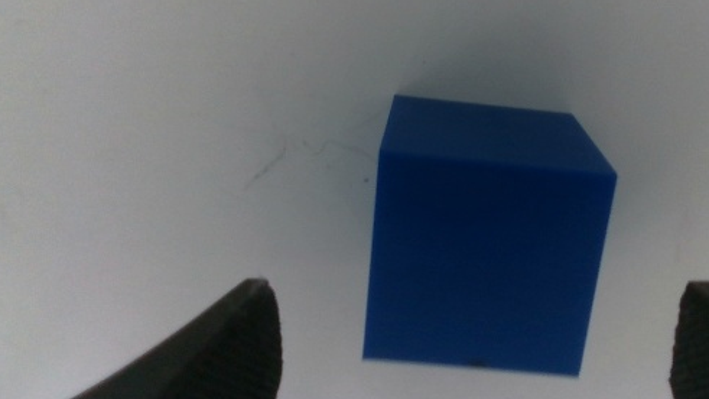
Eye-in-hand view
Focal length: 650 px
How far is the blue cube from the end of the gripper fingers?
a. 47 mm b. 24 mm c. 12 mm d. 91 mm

b

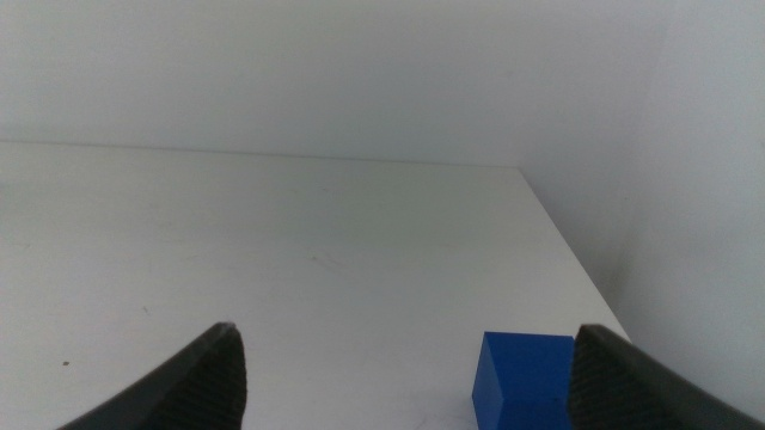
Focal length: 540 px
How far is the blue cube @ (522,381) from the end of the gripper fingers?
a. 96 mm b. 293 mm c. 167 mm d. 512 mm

c

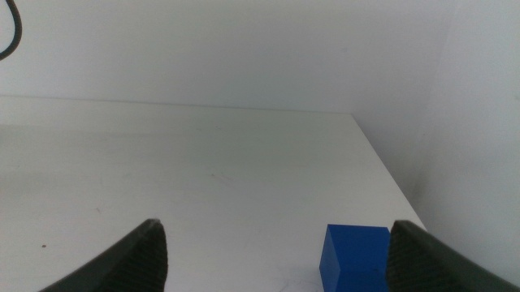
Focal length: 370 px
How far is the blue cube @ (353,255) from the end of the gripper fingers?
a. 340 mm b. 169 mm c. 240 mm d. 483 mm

b

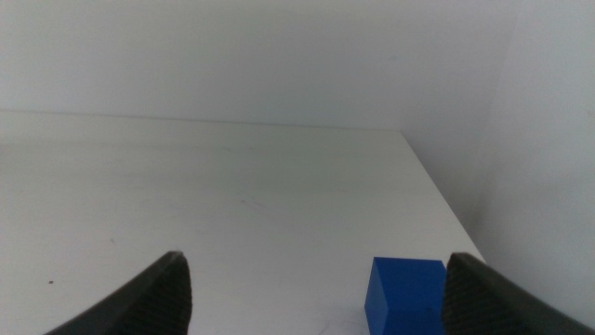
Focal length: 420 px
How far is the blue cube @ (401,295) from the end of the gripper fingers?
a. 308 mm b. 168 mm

b

